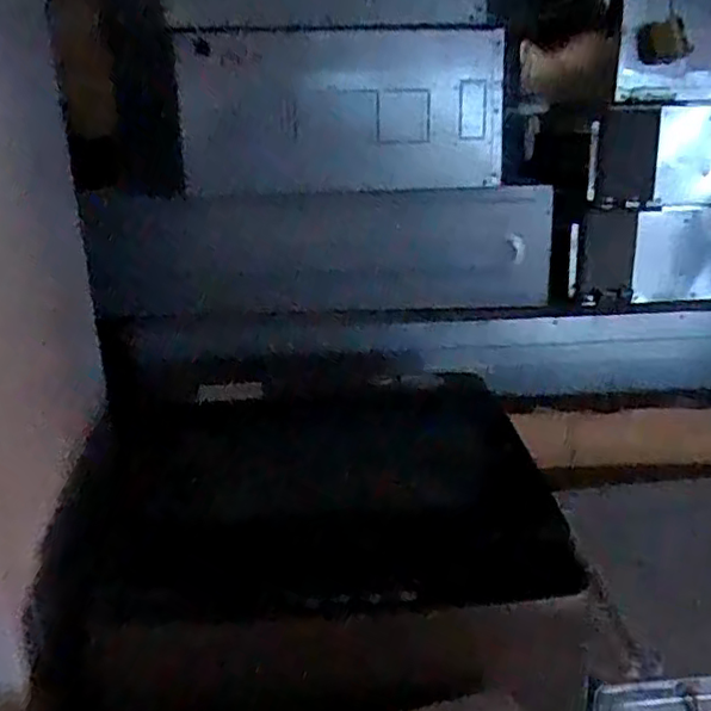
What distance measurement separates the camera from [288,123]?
1.245 metres

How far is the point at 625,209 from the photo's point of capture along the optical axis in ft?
4.528

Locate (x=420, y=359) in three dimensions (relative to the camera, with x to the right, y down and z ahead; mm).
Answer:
(124, 8, 1379)

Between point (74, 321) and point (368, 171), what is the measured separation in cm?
55.4

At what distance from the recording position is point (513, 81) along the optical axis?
1286 millimetres

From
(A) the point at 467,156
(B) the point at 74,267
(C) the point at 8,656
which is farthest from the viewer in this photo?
(A) the point at 467,156

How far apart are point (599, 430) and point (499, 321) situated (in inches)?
10.53

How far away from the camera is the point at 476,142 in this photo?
127.9 cm

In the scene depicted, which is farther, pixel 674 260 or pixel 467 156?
pixel 674 260

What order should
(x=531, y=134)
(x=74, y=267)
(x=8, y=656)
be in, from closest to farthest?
(x=8, y=656), (x=74, y=267), (x=531, y=134)

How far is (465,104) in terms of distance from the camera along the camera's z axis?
4.174ft

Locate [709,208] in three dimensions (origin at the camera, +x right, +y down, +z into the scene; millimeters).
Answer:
(675, -281, 1378)

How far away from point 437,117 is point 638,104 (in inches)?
16.71

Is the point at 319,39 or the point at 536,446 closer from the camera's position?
the point at 319,39

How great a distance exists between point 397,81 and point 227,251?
1.392ft

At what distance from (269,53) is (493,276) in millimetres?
571

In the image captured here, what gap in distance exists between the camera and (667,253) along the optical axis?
4.682 ft

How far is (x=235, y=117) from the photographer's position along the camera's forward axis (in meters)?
1.250

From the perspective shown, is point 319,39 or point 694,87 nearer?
point 319,39

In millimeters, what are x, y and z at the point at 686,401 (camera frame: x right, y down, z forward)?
(652, 90, 1422)

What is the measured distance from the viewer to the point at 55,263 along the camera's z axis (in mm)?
1109

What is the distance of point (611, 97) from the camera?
135.7 centimetres

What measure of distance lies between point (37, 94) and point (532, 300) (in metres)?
0.919
